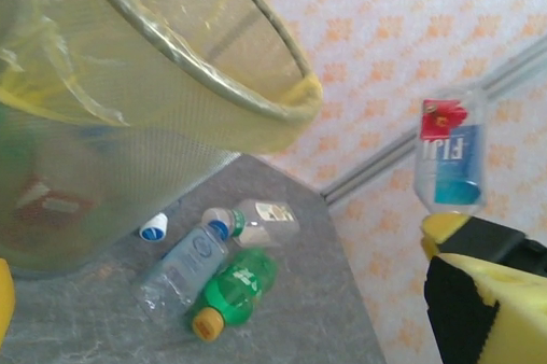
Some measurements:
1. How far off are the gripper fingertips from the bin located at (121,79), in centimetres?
The distance separating the bin located at (121,79) from the fingertips is 15.5 cm.
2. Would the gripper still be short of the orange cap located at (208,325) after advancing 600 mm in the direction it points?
No
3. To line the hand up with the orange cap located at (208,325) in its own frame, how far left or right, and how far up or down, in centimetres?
To center the orange cap located at (208,325) on the tool axis, the gripper moves 0.8 cm left and 31.4 cm down.
